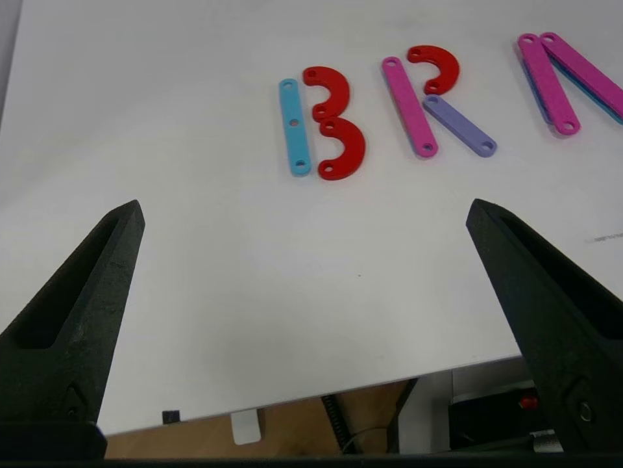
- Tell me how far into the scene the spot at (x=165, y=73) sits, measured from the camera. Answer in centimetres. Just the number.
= 46.6
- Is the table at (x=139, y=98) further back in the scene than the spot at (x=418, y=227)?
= Yes.
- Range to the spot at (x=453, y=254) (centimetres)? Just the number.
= 35.5
